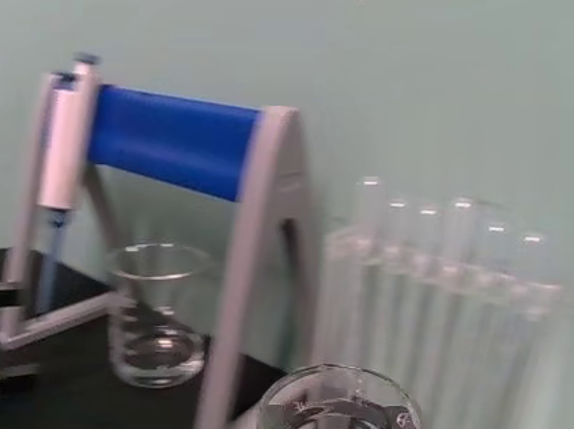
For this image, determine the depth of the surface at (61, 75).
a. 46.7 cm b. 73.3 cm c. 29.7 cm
a
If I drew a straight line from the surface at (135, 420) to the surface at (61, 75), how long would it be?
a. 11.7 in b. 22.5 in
a
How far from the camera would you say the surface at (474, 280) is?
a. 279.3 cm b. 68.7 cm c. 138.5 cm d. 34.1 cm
d
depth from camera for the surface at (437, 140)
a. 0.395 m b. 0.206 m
a
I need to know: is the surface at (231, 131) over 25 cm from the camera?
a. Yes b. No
a
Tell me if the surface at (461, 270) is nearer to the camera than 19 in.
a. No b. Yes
b
